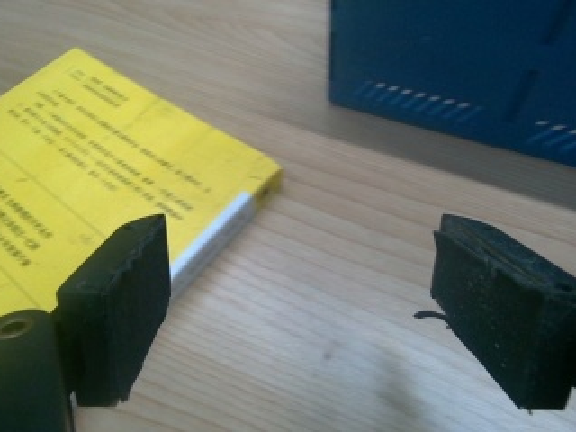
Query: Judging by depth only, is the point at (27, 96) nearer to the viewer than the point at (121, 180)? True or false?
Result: False.
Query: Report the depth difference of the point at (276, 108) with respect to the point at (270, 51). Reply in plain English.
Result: Something like -35 millimeters.
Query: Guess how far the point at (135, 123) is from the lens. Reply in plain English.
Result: Somewhere near 185 millimeters.
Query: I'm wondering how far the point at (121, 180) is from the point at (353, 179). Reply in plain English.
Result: Approximately 103 millimeters.
